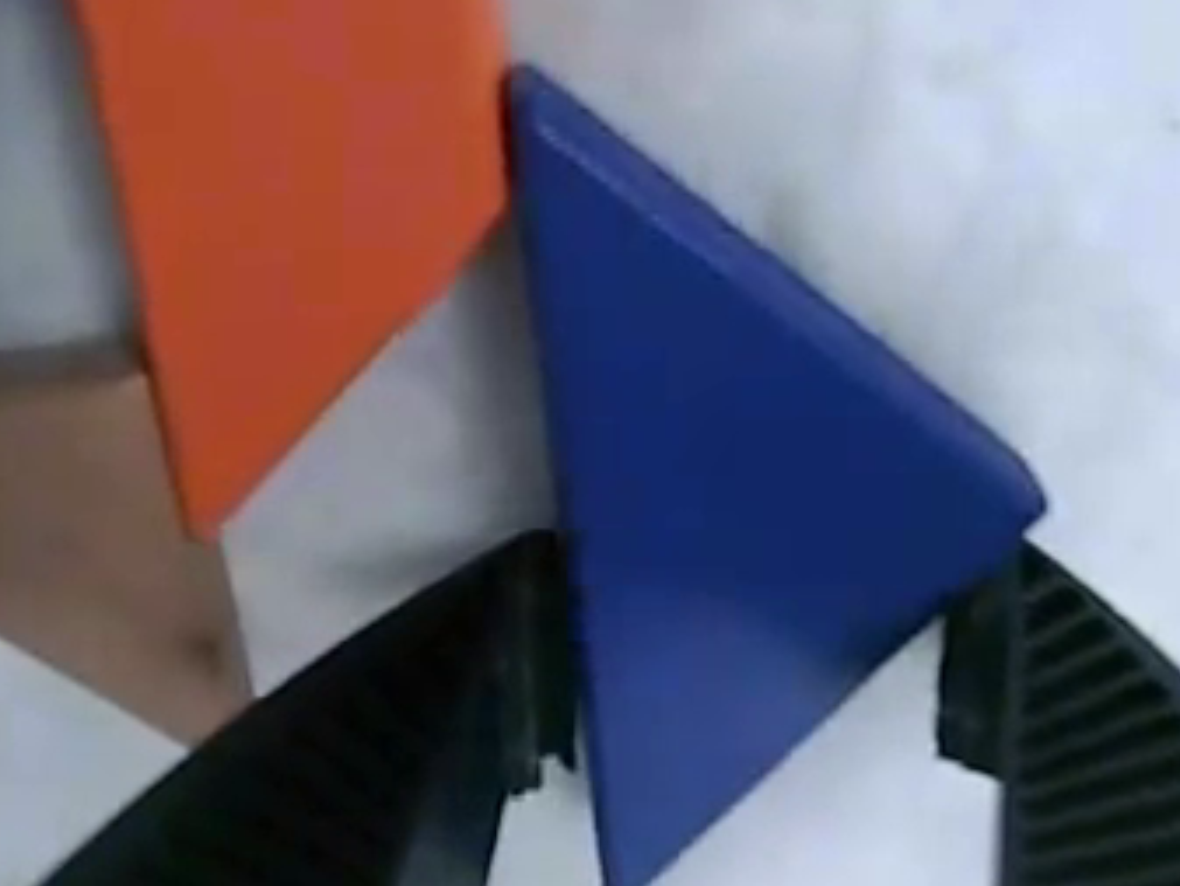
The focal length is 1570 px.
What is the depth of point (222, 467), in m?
0.11
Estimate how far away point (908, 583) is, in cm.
11.3
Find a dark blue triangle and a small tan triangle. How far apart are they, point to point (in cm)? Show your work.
Dark blue triangle: pixel (782, 499), depth ≈ 10.9 cm
Small tan triangle: pixel (5, 481), depth ≈ 10.8 cm
Difference in the image plane ≈ 5.3 cm
Depth difference = 10.9 - 10.8 = 0.1 cm
Distance = √(difference in the image plane² + depth difference²) = √(5.3² + 0.1²) = 5.3 cm
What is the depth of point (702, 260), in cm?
10.0
